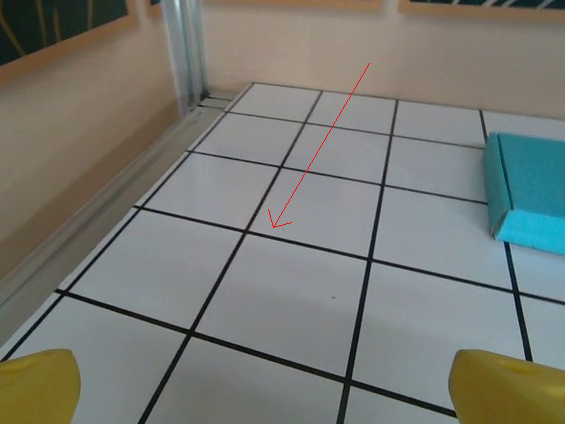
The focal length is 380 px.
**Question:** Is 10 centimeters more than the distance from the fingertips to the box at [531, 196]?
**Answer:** No.

